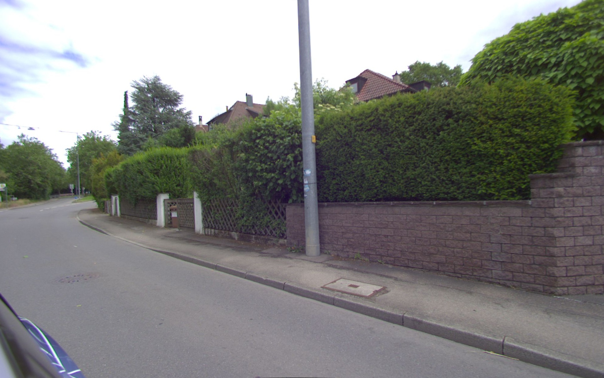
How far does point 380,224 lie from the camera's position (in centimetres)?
587

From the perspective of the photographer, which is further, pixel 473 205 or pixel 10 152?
pixel 10 152

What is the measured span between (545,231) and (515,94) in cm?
197

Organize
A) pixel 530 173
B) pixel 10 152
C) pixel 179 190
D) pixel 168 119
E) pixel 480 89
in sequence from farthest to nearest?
pixel 10 152 → pixel 168 119 → pixel 179 190 → pixel 480 89 → pixel 530 173

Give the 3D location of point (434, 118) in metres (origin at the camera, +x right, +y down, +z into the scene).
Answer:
(2.32, -1.13, 5.29)

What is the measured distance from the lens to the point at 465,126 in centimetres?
495

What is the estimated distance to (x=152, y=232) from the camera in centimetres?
1142

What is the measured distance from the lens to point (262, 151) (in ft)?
25.4

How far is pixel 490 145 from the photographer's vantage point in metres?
4.80

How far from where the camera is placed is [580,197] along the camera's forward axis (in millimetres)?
4101

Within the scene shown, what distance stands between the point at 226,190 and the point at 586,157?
26.5 feet

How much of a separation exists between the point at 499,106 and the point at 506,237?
6.21 feet

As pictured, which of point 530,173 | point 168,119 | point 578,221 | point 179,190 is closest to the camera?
point 578,221

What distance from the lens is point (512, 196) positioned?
4.46 meters

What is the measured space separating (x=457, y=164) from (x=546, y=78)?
5.33 ft

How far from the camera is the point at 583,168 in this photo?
405 cm

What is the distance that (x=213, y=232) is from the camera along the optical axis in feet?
32.8

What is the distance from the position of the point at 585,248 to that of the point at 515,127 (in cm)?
180

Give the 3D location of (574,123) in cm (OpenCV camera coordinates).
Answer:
(372, -84, 421)

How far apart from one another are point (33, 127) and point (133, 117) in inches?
399

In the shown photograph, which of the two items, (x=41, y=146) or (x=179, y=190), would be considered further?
(x=41, y=146)

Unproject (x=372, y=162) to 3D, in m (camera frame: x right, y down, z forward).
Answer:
(1.44, -0.47, 5.98)

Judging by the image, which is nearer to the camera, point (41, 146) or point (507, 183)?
point (507, 183)
